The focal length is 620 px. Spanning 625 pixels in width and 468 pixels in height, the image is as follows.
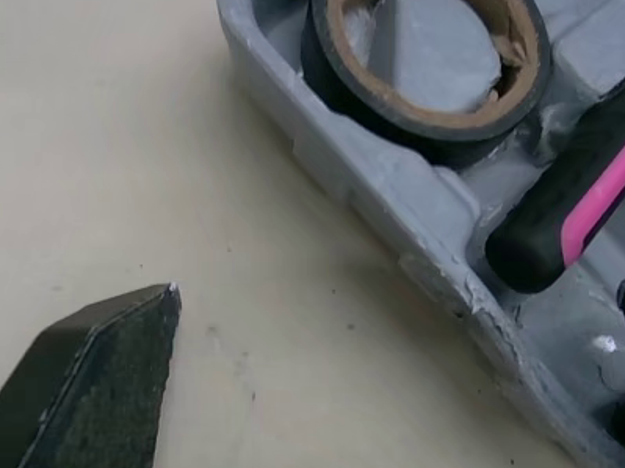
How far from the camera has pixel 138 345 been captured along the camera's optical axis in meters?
0.086

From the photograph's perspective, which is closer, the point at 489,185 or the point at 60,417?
the point at 60,417

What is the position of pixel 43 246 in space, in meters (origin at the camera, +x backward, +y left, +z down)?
(-0.115, 0.048, 0.002)

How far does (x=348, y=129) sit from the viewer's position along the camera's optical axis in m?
0.099

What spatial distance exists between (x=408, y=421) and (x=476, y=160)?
0.163 feet

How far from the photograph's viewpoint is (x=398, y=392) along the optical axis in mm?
107

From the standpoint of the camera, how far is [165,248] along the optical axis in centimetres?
11.4

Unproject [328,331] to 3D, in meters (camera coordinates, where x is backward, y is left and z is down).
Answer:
(-0.110, -0.003, 0.018)

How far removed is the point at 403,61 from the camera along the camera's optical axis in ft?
0.352

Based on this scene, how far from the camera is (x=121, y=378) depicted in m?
0.079

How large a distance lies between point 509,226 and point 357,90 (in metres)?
0.033

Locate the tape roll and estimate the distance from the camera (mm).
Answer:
[423, 36], 110 mm

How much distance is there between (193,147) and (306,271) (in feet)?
0.105

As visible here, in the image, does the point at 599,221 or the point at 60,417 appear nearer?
the point at 60,417

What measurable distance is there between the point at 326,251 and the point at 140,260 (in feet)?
0.110

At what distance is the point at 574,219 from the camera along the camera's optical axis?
0.094 metres

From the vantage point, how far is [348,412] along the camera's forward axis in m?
0.106

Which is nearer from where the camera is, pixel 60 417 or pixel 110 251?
pixel 60 417
